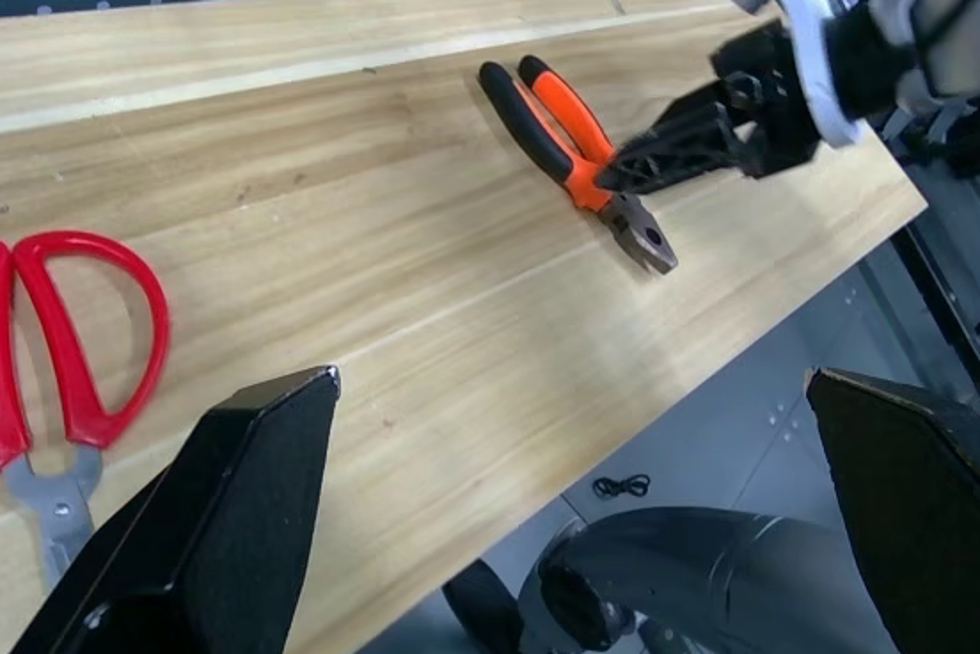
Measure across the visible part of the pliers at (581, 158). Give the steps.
Real size ≈ 14.1 cm
Opposite edges: (518, 83), (672, 268)
Apparent size = √((672 − 518)² + (268 − 83)²) = 241 px
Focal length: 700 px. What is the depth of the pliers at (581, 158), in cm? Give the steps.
Distance = focal length × real size ÷ apparent size = 700 × 14.1 ÷ 241 = 41.0 cm
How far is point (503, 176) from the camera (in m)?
0.370
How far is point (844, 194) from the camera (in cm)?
52.4
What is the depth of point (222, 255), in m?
0.279
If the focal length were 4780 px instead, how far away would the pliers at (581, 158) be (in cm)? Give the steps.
Distance = focal length × real size ÷ apparent size = 4780 × 14.1 ÷ 241 = 279.7 cm
